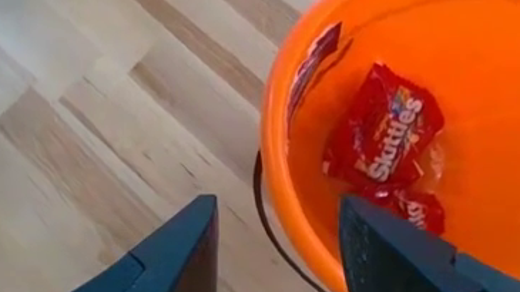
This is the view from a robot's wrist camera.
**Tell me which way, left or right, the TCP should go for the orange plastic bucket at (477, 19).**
Right

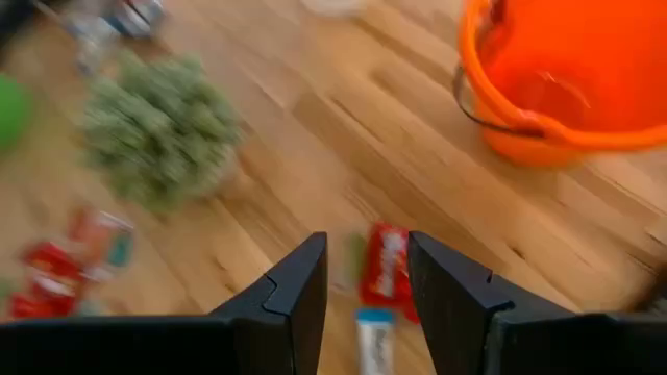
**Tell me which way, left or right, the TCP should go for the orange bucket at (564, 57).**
Right

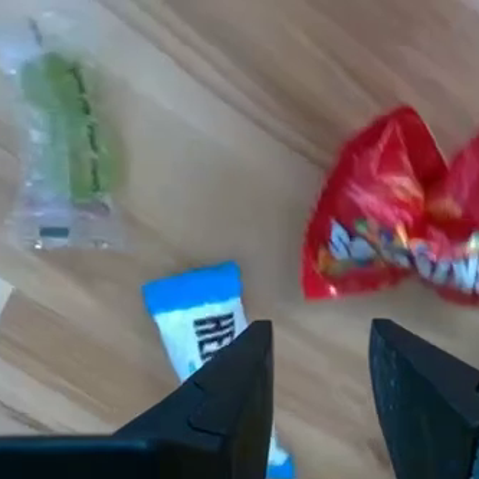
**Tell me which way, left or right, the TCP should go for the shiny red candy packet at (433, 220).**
Right

